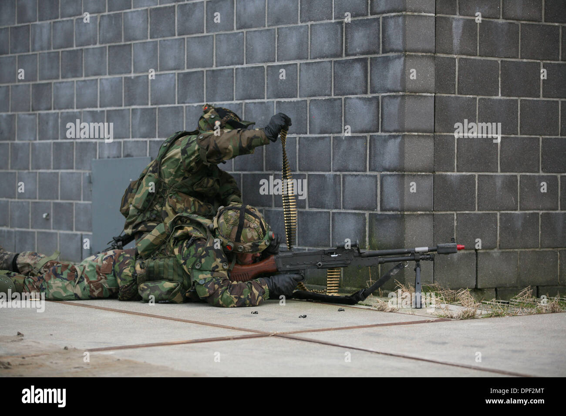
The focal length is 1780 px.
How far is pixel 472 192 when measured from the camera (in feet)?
54.5

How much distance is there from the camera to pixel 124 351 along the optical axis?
10.8 meters

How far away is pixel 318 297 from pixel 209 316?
2013 millimetres

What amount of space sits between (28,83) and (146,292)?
8.15m

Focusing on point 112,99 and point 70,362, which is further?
point 112,99

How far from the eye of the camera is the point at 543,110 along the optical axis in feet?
56.6

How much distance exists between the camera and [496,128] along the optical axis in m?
16.9

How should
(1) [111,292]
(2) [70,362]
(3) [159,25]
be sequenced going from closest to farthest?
(2) [70,362] < (1) [111,292] < (3) [159,25]

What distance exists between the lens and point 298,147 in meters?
17.3

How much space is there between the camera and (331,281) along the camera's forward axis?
15750 millimetres

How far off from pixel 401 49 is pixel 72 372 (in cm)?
719

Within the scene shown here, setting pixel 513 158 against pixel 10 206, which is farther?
pixel 10 206

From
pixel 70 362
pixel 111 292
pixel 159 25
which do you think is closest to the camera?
pixel 70 362

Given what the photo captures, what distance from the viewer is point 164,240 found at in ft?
51.2

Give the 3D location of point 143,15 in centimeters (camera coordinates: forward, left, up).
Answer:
(2023, 158, 219)

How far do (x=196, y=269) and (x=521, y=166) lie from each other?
3.91 m

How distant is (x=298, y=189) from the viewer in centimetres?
1741

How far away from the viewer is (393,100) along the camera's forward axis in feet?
52.6

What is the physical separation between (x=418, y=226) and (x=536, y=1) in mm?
2686

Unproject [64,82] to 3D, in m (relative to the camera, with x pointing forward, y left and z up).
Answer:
(22.09, 2.71, 1.56)

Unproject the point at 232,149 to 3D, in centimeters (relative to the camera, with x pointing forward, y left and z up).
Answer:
(1587, 45, 53)

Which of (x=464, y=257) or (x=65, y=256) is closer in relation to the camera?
(x=464, y=257)

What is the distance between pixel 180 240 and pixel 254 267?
0.68 m
